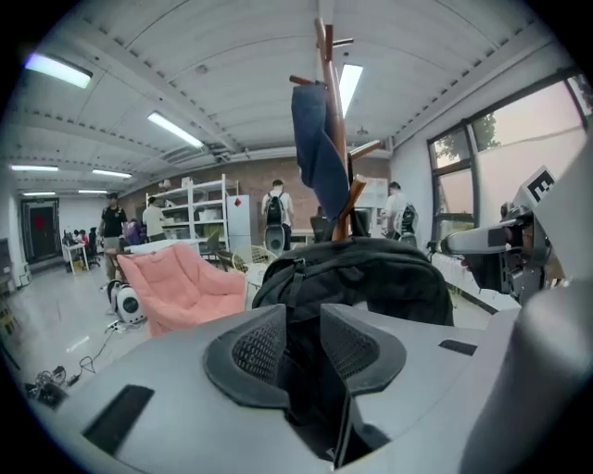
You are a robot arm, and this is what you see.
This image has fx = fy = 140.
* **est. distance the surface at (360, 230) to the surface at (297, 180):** 3.24 m.
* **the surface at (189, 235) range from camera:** 2.90 m.
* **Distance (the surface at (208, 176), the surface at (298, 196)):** 2.55 m.
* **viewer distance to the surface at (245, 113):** 1.89 m.
